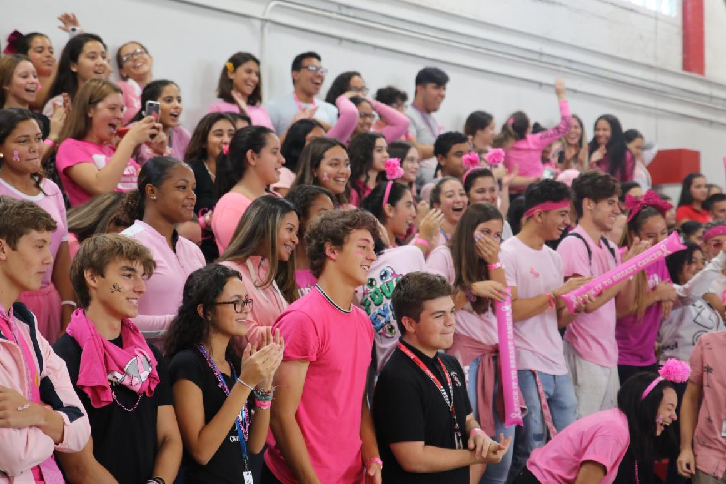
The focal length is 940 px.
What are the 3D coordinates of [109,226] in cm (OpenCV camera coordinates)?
(-112, -7, 415)

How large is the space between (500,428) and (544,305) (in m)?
0.67

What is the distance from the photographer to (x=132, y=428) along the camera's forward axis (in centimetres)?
293

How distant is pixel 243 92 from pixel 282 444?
4.00 meters

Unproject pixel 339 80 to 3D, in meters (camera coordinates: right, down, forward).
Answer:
(-0.19, -1.30, 7.61)

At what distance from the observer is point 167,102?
19.0 feet

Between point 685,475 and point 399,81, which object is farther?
point 399,81

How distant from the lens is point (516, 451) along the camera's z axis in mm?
4904

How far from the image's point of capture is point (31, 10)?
6.49 meters

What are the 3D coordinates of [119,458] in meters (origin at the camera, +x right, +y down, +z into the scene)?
(-0.75, 0.67, 2.90)

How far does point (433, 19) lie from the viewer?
387 inches

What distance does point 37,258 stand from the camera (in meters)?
2.76

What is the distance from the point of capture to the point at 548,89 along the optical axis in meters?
11.3

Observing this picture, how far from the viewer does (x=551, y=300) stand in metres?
4.88

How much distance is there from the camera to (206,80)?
7.62m

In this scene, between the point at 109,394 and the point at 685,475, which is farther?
the point at 685,475

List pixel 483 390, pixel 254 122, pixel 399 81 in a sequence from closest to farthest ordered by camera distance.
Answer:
pixel 483 390
pixel 254 122
pixel 399 81

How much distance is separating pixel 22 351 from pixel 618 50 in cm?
1107

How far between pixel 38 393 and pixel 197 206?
2.44 metres

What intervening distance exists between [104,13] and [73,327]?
4.53m

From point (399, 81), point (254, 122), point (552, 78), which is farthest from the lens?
point (552, 78)

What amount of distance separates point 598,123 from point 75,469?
28.3 feet
